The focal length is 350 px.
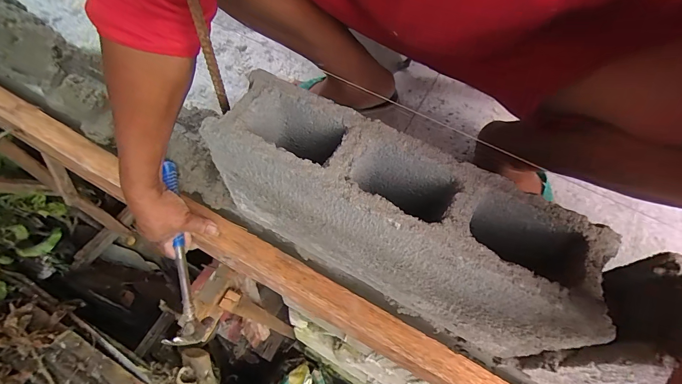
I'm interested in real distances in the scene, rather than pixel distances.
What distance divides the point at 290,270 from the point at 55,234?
67.28 inches

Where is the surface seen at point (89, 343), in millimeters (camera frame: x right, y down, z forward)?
(-1185, 713, 1633)

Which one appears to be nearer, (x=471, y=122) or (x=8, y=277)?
(x=471, y=122)

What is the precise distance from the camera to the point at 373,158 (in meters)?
0.354

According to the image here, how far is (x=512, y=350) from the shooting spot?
37.6 centimetres

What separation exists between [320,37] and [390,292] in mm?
348

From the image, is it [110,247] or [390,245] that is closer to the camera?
[390,245]

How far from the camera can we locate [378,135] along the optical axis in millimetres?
328

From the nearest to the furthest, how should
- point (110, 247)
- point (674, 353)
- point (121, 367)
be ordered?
point (674, 353) → point (121, 367) → point (110, 247)

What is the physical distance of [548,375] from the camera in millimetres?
359

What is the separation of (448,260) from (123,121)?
0.370 meters

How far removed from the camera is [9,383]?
5.107 feet

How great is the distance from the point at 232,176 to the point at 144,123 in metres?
0.119

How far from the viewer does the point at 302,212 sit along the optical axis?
0.371 metres

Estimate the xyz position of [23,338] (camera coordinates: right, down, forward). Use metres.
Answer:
(-1.542, 0.711, 1.679)

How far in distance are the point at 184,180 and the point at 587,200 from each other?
66.2 cm

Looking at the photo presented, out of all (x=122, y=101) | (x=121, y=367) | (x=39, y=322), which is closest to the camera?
(x=122, y=101)

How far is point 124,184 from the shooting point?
43.1 cm

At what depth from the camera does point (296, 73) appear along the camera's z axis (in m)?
0.700

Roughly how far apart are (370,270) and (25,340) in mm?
2109

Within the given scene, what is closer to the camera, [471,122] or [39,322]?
[471,122]

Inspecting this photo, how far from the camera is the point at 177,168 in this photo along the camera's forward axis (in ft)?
1.728

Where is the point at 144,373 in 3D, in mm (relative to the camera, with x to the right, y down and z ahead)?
(-830, 768, 1464)
